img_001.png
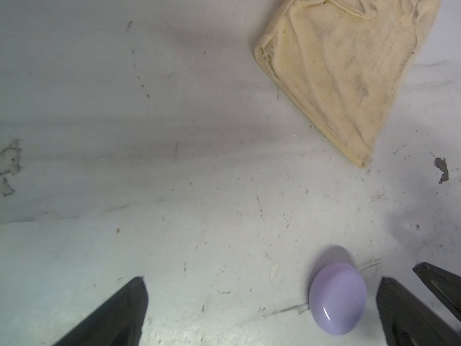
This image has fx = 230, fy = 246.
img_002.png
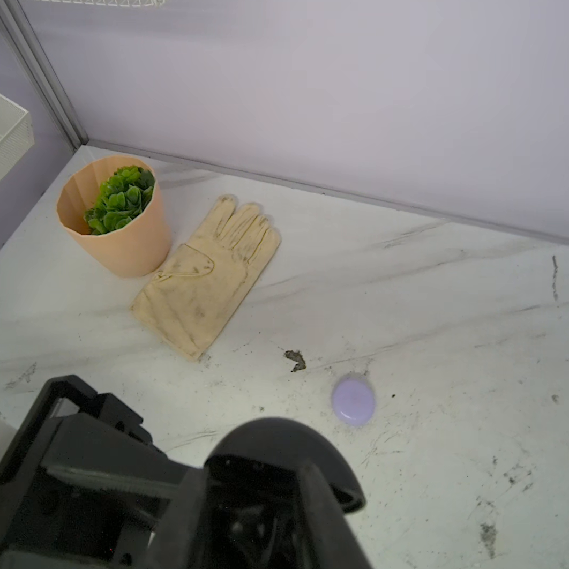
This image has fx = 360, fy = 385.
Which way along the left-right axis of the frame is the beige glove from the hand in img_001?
Right.
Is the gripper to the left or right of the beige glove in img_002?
Right.
